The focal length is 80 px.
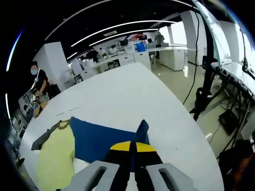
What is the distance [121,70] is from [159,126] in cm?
67.0

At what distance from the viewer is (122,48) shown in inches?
176.37

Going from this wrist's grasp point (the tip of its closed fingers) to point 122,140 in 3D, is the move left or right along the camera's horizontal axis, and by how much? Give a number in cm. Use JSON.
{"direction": "left", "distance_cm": 3.5}

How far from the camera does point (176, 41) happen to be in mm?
3110

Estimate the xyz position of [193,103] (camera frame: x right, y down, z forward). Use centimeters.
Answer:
(108.0, 2.4, 117.7)

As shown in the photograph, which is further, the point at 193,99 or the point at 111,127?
the point at 193,99

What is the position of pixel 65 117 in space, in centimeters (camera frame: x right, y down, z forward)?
(-37.9, 9.0, 36.9)

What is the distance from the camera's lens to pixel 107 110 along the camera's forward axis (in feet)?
1.07

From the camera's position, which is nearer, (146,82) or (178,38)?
(146,82)

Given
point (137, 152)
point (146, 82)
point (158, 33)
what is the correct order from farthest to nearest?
point (158, 33), point (146, 82), point (137, 152)

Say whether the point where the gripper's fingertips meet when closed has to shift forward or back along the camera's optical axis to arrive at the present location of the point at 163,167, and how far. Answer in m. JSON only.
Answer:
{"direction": "back", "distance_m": 0.076}

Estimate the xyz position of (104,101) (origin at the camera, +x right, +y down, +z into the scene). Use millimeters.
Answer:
(-129, -3, 385)

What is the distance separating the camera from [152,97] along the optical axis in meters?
0.32

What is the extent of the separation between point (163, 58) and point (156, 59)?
1039 millimetres

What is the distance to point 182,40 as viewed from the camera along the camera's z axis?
2.73m

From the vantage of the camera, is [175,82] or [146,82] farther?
[175,82]

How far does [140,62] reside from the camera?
6.737 ft

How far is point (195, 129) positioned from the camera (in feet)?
0.54

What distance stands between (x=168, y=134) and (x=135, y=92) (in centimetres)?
24.3

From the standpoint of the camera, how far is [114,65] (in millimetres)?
4278

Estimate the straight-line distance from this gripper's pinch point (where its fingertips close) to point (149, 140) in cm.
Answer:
7.9

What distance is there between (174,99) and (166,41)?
494.9cm

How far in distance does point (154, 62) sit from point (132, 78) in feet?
11.18

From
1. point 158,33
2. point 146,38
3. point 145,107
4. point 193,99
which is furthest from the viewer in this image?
point 146,38

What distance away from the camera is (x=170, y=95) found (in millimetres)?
301

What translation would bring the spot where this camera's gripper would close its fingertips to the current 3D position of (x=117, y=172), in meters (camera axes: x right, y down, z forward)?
(-0.022, -0.002, -0.081)
